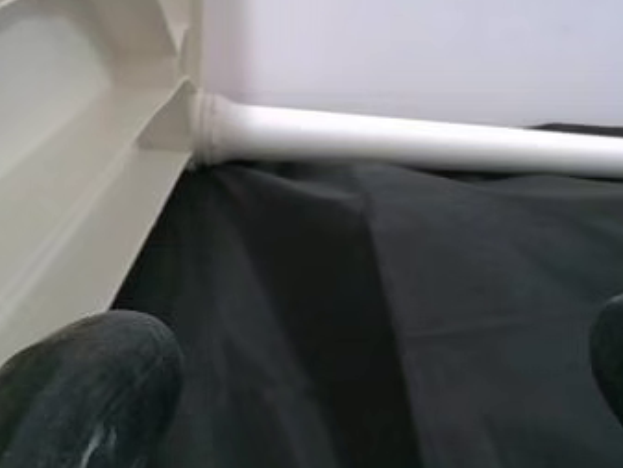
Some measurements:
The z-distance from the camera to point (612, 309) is 10 cm.
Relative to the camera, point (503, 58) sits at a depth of 53 cm.
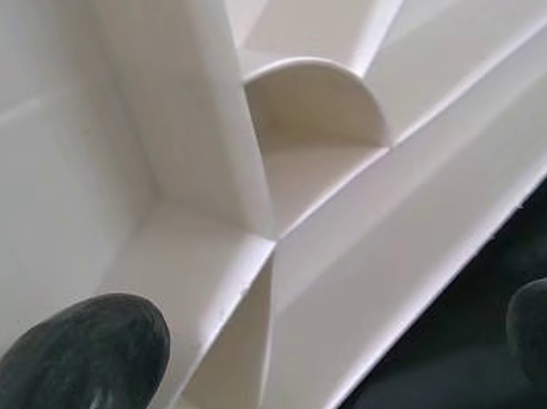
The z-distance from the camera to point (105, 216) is 11 cm.
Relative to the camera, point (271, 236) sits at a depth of 11 cm.
